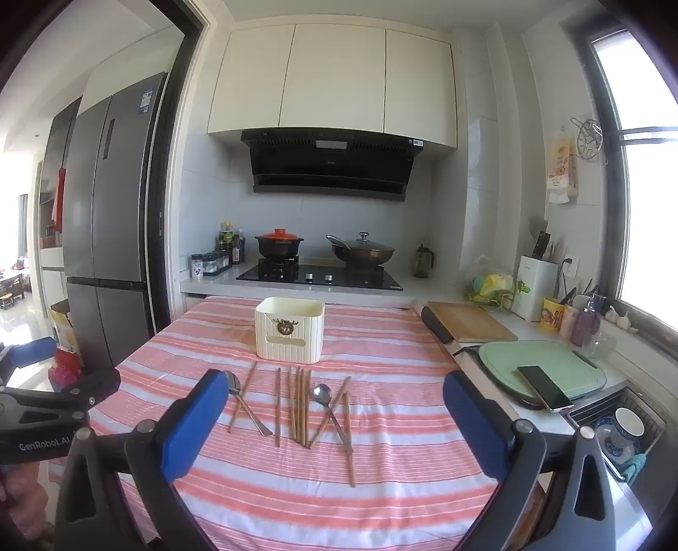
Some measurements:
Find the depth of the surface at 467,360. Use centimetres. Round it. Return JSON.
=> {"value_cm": 57}
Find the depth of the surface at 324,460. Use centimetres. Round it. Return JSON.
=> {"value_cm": 34}
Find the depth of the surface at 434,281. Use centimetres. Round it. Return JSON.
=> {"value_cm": 140}
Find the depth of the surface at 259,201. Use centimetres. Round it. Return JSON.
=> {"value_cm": 151}
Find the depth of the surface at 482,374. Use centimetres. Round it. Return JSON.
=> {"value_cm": 49}
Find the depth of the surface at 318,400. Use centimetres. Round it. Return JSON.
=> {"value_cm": 48}
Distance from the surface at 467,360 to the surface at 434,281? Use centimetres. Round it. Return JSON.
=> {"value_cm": 89}
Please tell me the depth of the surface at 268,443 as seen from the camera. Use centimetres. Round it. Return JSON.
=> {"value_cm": 37}
